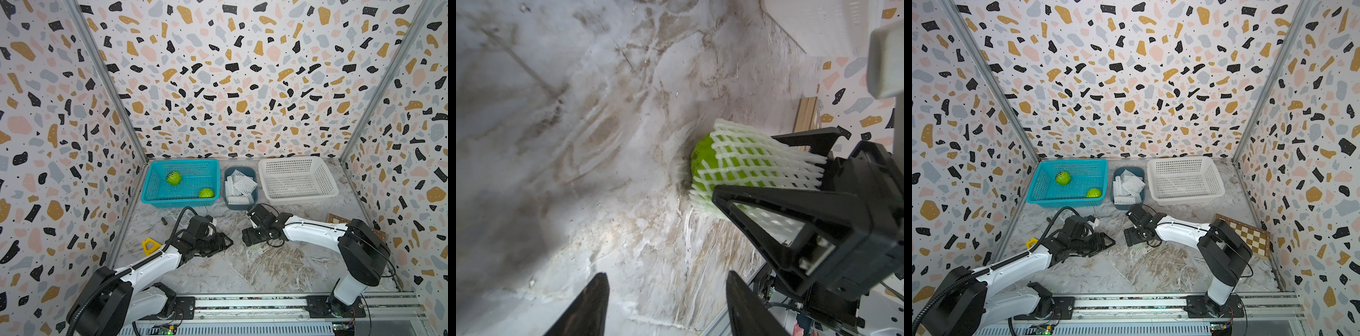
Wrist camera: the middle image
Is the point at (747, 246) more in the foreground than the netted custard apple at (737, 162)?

no

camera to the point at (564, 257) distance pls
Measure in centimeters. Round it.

approximately 10 centimeters

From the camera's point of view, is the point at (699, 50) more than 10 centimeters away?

yes

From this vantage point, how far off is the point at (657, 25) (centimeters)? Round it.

approximately 14 centimeters

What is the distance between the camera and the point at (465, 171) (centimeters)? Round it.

approximately 7 centimeters

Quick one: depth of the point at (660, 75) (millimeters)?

approximately 144 millimeters

